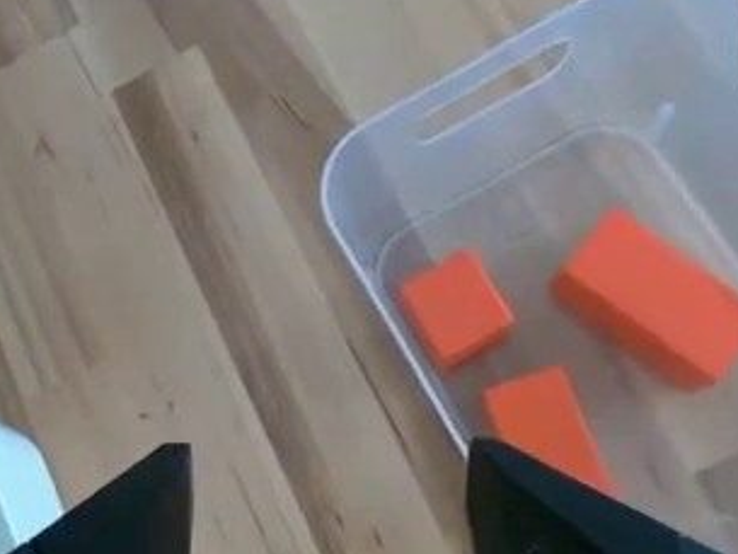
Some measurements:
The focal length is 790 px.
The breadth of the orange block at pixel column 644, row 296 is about 3.7 centimeters.
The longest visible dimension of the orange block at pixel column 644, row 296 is 6.0 centimeters.
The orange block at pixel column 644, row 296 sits 26.1 centimeters from the camera.
